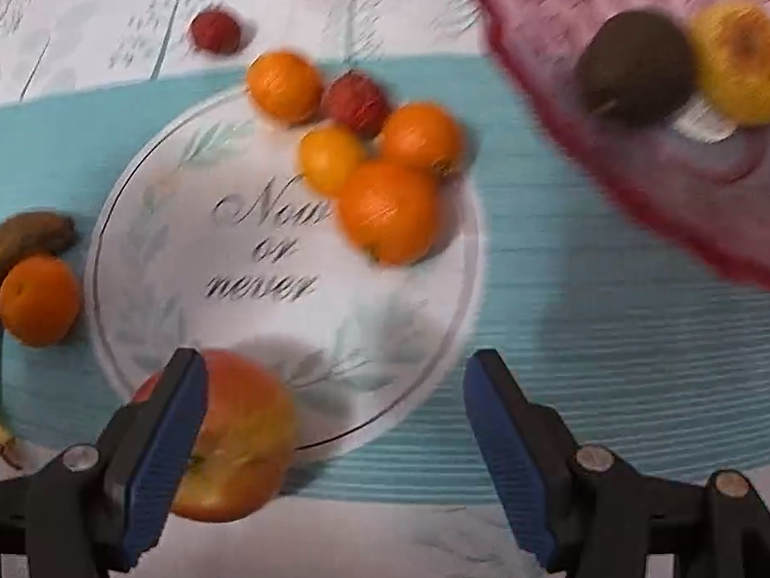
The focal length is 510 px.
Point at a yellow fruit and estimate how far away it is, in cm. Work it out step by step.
Location: (331, 150)
Endpoints: (307, 183), (347, 129)
Apparent size = √((347 − 307)² + (183 − 129)²) = 67 px
Physical size ≈ 3.0 cm
Distance from the camera = focal length × physical size ÷ apparent size = 510 × 3.0 ÷ 67 = 22.8 cm
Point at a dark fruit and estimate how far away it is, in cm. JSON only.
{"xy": [639, 64], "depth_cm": 18.4}
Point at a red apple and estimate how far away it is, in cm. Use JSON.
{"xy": [244, 449], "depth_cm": 15.2}
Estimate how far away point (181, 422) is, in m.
0.096
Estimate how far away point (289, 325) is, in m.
0.219
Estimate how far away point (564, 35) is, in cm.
23.4
